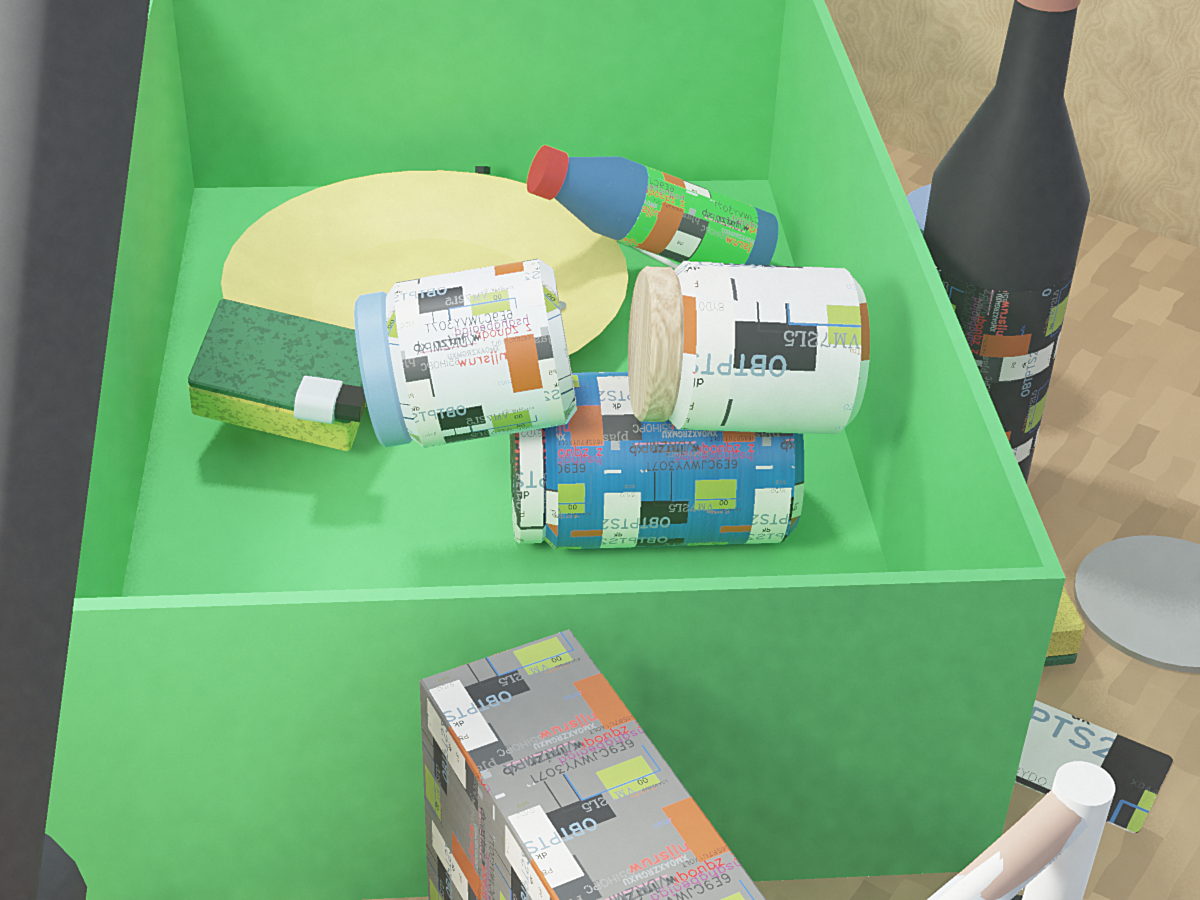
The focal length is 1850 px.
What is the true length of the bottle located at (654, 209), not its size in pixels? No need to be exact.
around 0.16 meters
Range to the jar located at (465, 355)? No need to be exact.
Somewhere near 0.84 meters.
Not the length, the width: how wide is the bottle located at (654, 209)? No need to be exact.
Roughly 0.05 meters.
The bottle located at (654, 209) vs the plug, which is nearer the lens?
Closer: the plug
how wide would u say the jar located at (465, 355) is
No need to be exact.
About 0.09 meters across.
